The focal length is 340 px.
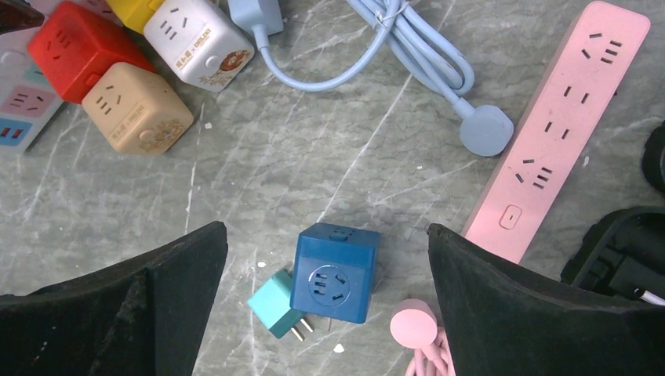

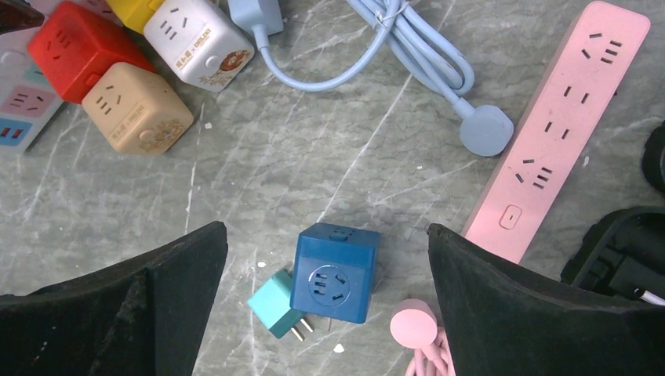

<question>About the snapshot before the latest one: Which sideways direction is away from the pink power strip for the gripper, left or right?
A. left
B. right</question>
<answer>A</answer>
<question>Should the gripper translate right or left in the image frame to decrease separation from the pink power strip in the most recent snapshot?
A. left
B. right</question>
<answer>B</answer>
